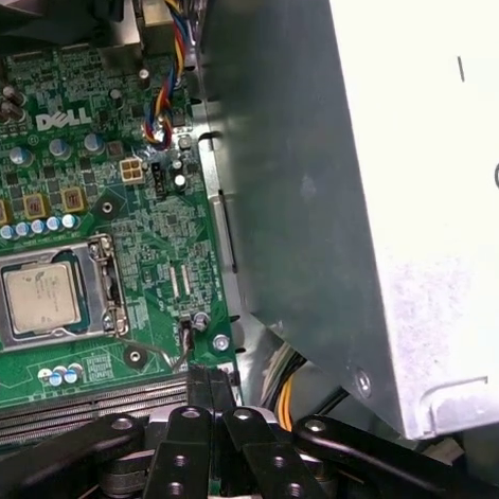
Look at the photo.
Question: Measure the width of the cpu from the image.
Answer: 3.3 centimeters.

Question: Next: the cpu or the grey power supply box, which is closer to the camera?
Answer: The grey power supply box.

